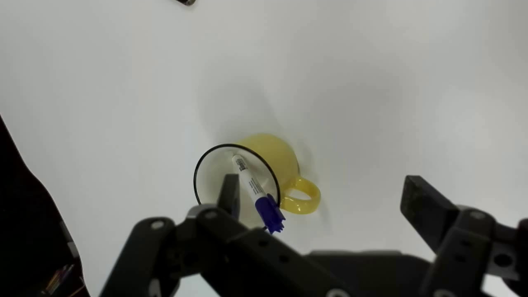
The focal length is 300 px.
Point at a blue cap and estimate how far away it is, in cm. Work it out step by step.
Pixel: (266, 205)
Opposite edges: (261, 219), (279, 209)
Span in pixels = sqrt((279 - 261)^2 + (219 - 209)^2) = 21 px
Real span: about 1.9 cm
Depth = focal length * real span / span in pixels = 300 * 1.9 / 21 = 27.1 cm
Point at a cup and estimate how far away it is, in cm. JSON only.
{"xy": [266, 153], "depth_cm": 30.7}
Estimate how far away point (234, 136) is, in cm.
38.6
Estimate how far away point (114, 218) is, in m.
0.51
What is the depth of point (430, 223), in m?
0.13
